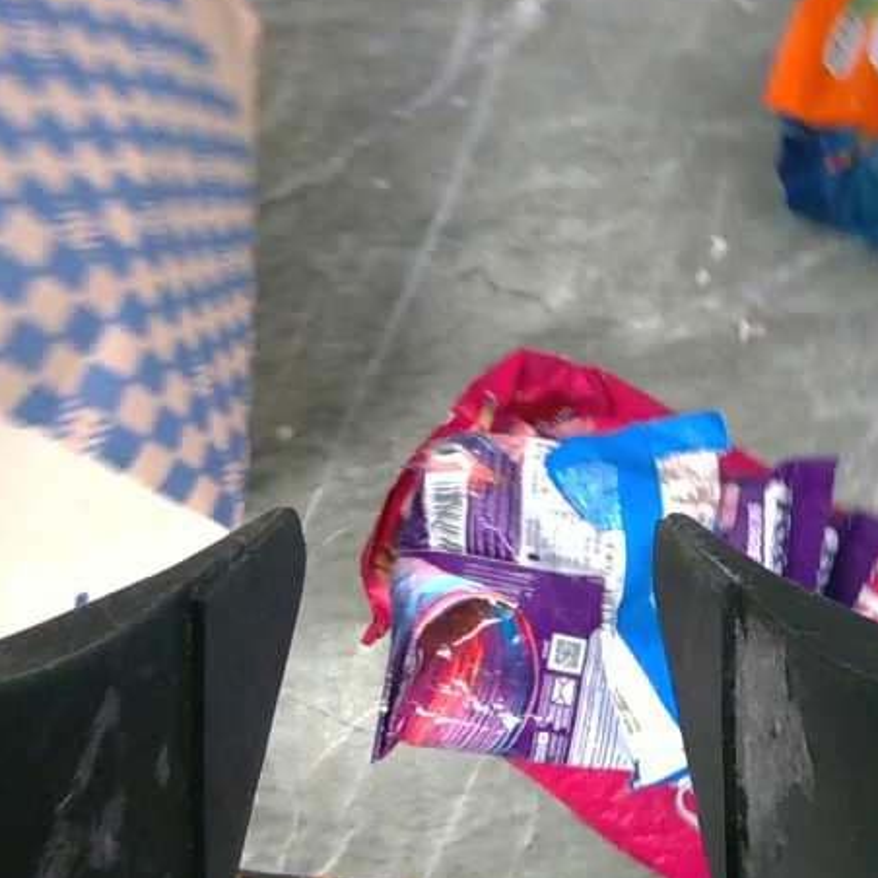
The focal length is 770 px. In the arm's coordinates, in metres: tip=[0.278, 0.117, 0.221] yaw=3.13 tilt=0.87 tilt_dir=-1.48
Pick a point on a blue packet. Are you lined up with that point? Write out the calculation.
Blue packet: pixel (630, 476)
Going straight down, the gripper lands at: (543, 471)
Gap right in the picture ≈ 0.031 m
Gap up in the picture ≈ -0.002 m
Picture right, in the arm's axes = (cos(yaw), sin(yaw)) = (cos(3.13), sin(3.13)) = (-1.000, 0.012)
Picture up, in the arm's axes = (-sin(yaw), cos(yaw)) = (-0.012, -1.000)
Move = gap right · picture right + gap up · picture up = 0.031 · (-1.000, 0.012) + (-0.002) · (-0.012, -1.000) = (-0.031, 0.002) m
Target = tip + move = (0.278, 0.117) + (-0.031, 0.002) = (0.247, 0.119) m
Length of the move = √((-0.031)² + 0.002²) = 0.031 m
Lined up (within 0.02 m)? 0.031 ≥ 0.02, so no
